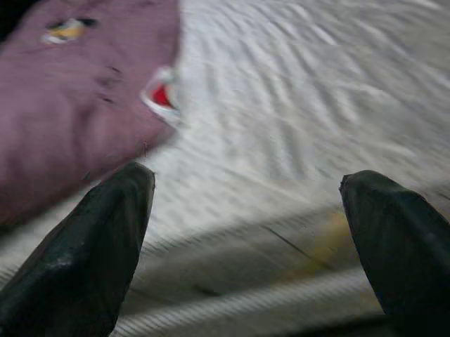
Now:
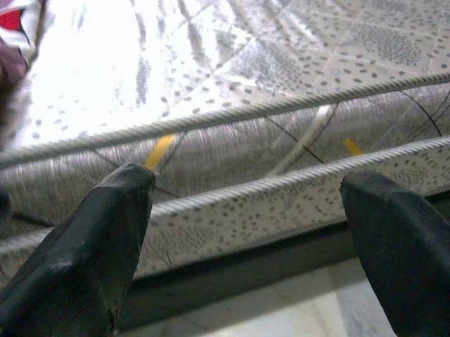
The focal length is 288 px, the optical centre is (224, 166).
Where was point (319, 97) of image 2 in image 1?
out of view
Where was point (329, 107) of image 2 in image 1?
out of view
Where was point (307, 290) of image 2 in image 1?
out of view
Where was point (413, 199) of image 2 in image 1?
on the gripper
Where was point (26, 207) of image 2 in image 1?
[207, 277]
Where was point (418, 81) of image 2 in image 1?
out of view
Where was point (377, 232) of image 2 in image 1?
on the gripper
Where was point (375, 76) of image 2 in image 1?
out of view
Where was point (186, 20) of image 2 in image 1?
[313, 79]
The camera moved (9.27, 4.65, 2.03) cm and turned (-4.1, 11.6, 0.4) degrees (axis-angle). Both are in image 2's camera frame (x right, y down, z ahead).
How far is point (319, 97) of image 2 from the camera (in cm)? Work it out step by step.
Same point in image 1: out of view, so can't triangulate
Depth ≈ 27.3 cm
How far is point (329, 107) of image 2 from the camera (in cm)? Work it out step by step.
Same point in image 1: out of view, so can't triangulate
Depth ≈ 27.2 cm
